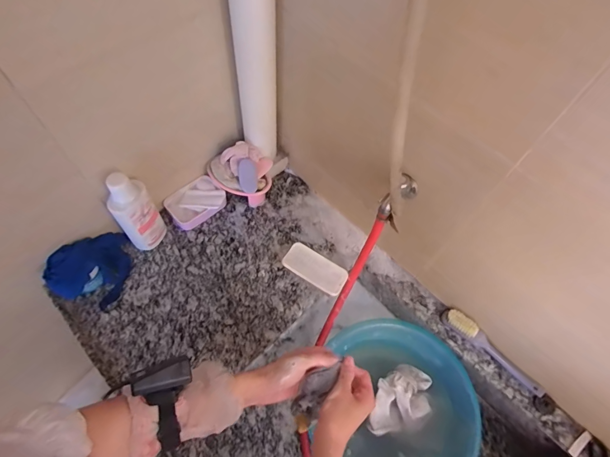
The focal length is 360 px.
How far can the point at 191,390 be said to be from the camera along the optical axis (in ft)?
1.558

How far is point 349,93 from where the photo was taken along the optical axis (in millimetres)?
728

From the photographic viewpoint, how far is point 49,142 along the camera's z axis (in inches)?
21.62

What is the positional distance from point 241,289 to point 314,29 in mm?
532

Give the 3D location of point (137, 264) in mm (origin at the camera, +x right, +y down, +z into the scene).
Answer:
(-367, 79, 791)

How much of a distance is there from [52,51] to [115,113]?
0.133 metres

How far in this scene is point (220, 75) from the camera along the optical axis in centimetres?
69.5

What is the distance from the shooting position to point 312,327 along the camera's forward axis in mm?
924

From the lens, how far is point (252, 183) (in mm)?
822

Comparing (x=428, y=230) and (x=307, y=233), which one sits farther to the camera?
(x=307, y=233)

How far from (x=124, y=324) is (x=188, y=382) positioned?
342 mm

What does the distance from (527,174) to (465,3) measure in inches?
8.57

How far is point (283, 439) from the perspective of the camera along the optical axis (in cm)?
79.2

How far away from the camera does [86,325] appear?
0.719 meters

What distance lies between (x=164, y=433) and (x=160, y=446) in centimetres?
1.4

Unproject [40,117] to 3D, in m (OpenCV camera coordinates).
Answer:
(-0.379, -0.160, 0.516)

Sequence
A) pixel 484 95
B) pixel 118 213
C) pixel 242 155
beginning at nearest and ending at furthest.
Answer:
pixel 484 95 < pixel 118 213 < pixel 242 155

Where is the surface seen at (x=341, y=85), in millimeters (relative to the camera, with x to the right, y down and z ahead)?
(73, -287, 720)

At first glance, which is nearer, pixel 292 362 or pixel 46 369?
pixel 292 362

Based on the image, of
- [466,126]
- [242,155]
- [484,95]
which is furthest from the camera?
[242,155]

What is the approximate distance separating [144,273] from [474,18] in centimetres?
73.6

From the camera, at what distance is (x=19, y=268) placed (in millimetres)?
667

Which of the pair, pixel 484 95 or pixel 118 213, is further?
pixel 118 213
